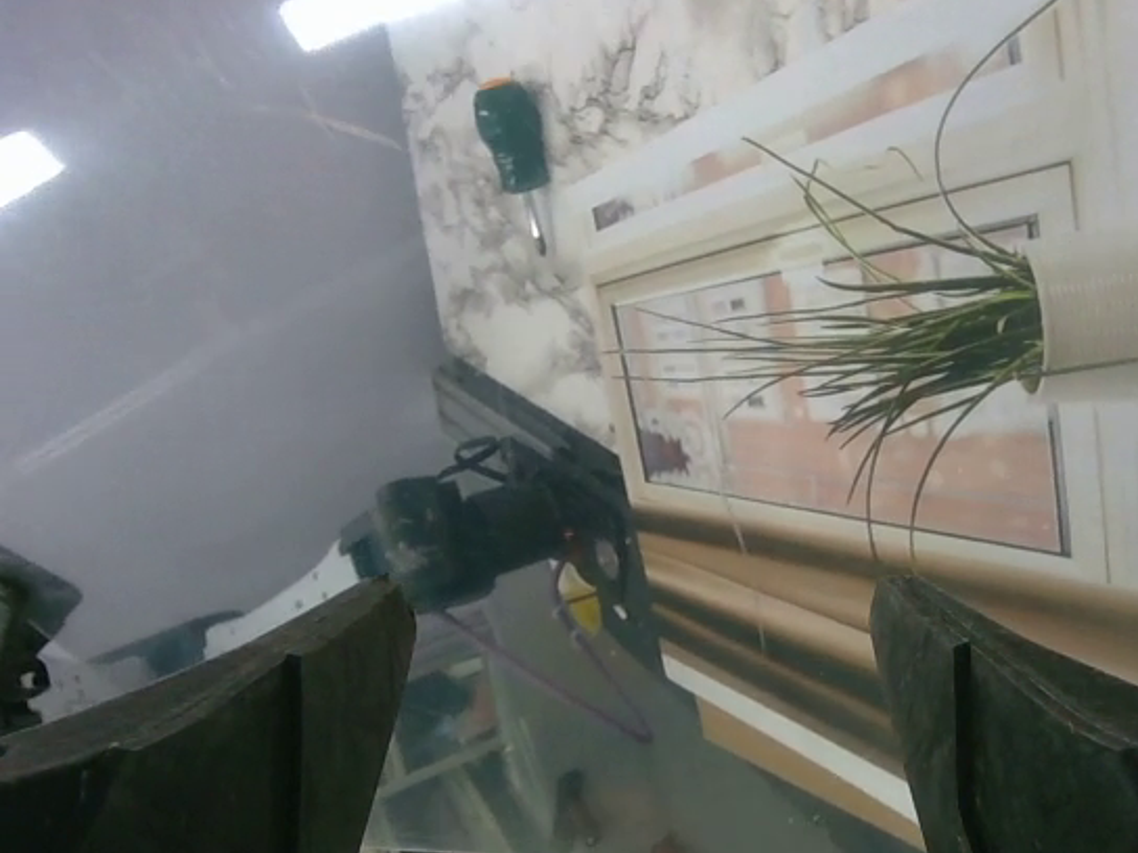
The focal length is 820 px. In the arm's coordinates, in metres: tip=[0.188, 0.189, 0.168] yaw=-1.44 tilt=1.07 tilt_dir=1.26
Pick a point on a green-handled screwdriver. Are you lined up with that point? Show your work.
Green-handled screwdriver: pixel (509, 120)
Going straight down, the gripper lands at: (1128, 415)
Offset right in the picture ~ -0.369 m
Offset up in the picture ~ 0.054 m
Picture right, in the arm's axes = (cos(yaw), sin(yaw)) = (cos(-1.44), sin(-1.44)) = (0.130, -0.991)
Picture up, in the arm's axes = (-sin(yaw), cos(yaw)) = (0.991, 0.130)
Move = offset right * picture right + offset up * picture up = -0.369 * (0.130, -0.991) + 0.054 * (0.991, 0.130) = (0.006, 0.373) m
New position = tip + move = (0.188, 0.189) + (0.006, 0.373) = (0.194, 0.562) m
Length of the move = sqrt(0.006**2 + 0.373**2) = 0.373 m
Lined up (within 0.02 m)? 0.373 >= 0.02, so no
